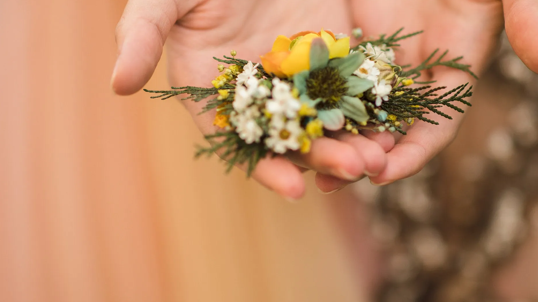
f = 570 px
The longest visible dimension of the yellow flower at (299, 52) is 0.030 metres.
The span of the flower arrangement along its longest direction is 0.108 metres.
